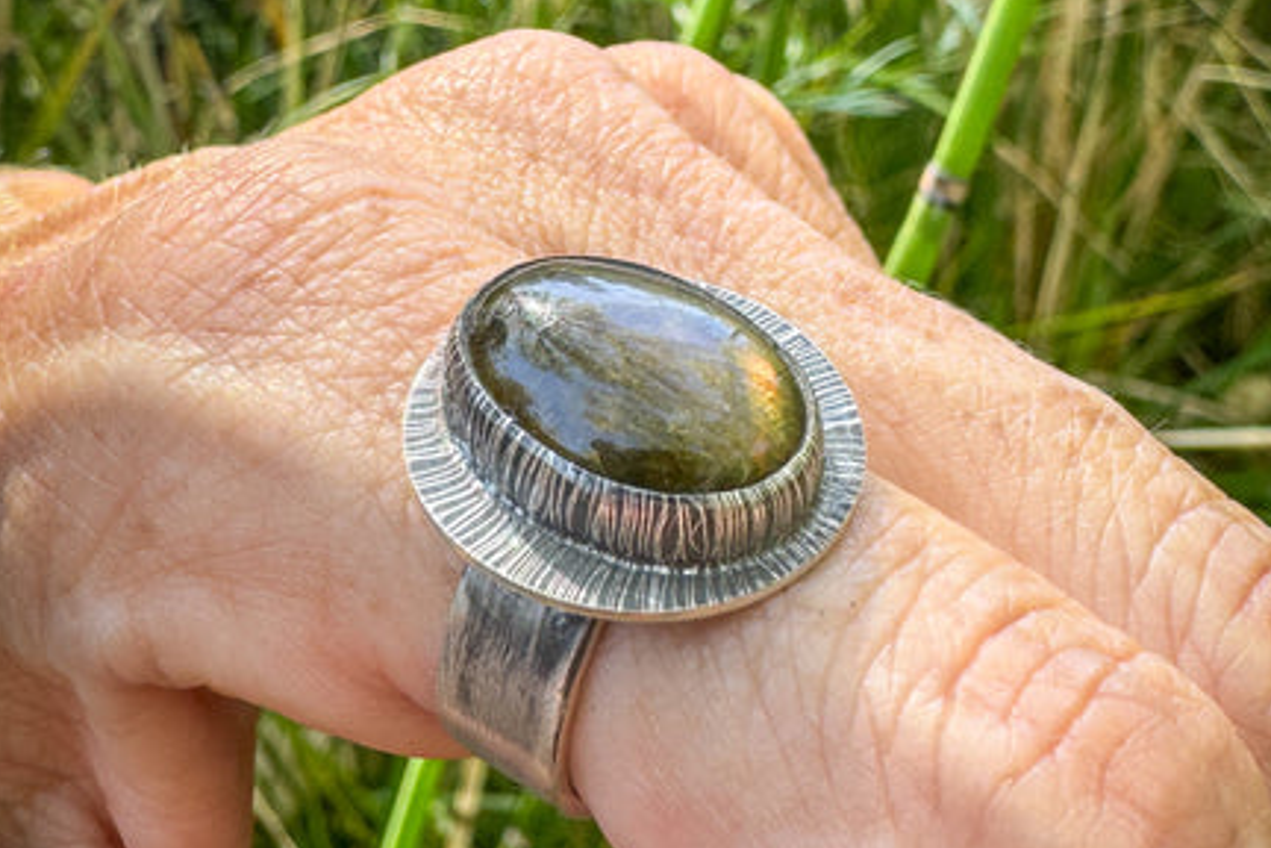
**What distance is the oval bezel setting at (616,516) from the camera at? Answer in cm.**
11.6 cm

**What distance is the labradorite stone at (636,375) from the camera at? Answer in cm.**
12.0 cm

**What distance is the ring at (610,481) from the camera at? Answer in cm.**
11.6 cm

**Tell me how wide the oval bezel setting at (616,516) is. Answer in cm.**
2.2 cm

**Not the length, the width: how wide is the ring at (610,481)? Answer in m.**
0.025 m

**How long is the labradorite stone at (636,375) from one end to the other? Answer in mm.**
17 mm

